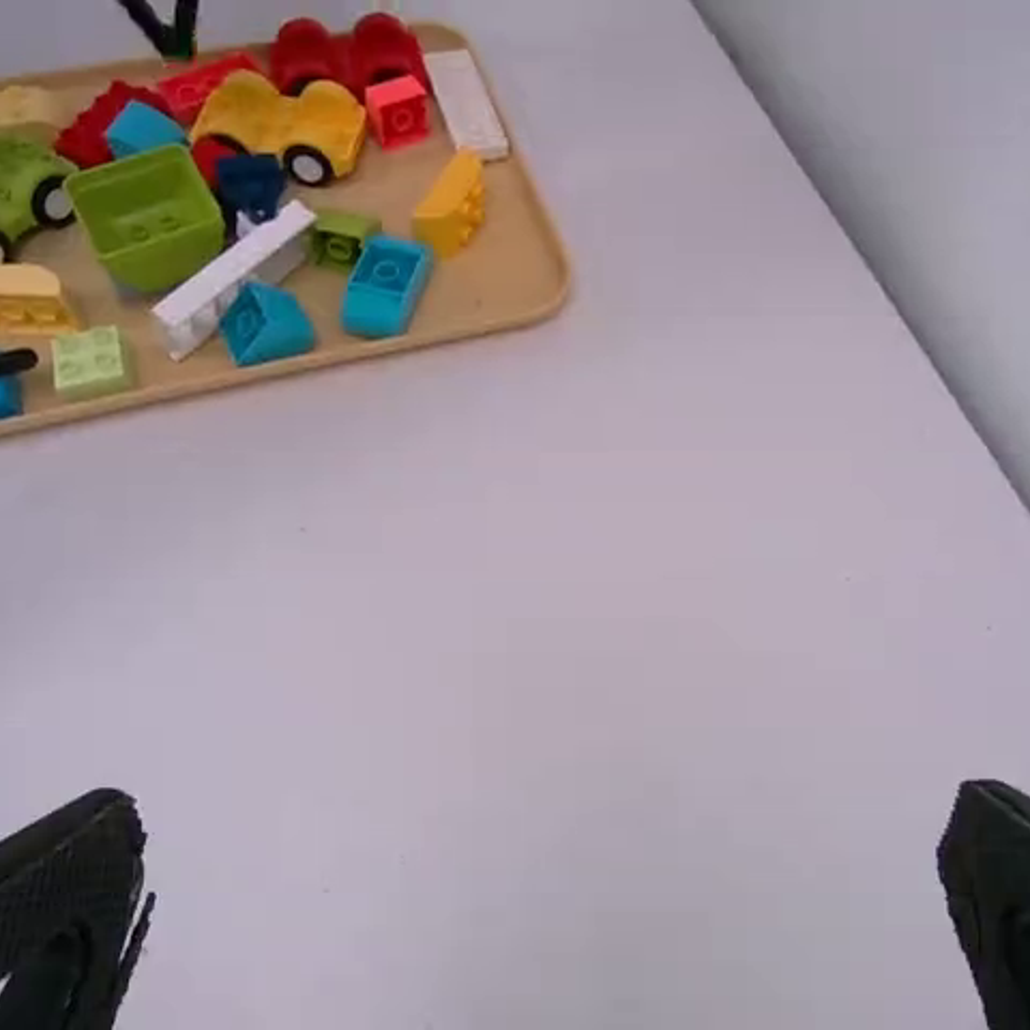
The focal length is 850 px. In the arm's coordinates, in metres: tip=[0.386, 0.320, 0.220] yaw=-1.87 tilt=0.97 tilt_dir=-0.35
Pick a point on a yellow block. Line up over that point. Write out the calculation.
Yellow block: at (447, 219)
Going straight down, the gripper lands at: (507, 953)
Offset right in the image ≈ -0.040 m
Offset up in the image ≈ 0.352 m
Image right, in the arm's axes = (cos(yaw), sin(yaw)) = (cos(-1.87), sin(-1.87)) = (-0.295, -0.956)
Image up, in the arm's axes = (-sin(yaw), cos(yaw)) = (0.956, -0.295)
Move = offset right × image right + offset up × image up = -0.040 × (-0.295, -0.956) + 0.352 × (0.956, -0.295) = (0.348, -0.066) m
Target = tip + move = (0.386, 0.320) + (0.348, -0.066) = (0.734, 0.254) m
Distance to move = √(0.348² + (-0.066)²) = 0.354 m
Lined up already (within 0.02 m)? 0.354 ≥ 0.02, so no
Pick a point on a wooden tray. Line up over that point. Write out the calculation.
Wooden tray: at (509, 280)
Going straight down, the gripper lands at: (507, 953)
Offset right in the image ≈ -0.006 m
Offset up in the image ≈ 0.337 m
Image right, in the arm's axes = (cos(yaw), sin(yaw)) = (cos(-1.87), sin(-1.87)) = (-0.295, -0.956)
Image up, in the arm's axes = (-sin(yaw), cos(yaw)) = (0.956, -0.295)
Move = offset right × image right + offset up × image up = -0.006 × (-0.295, -0.956) + 0.337 × (0.956, -0.295) = (0.324, -0.094) m
Target = tip + move = (0.386, 0.320) + (0.324, -0.094) = (0.710, 0.226) m
Distance to move = √(0.324² + (-0.094)²) = 0.337 m
Lined up already (within 0.02 m)? 0.337 ≥ 0.02, so no
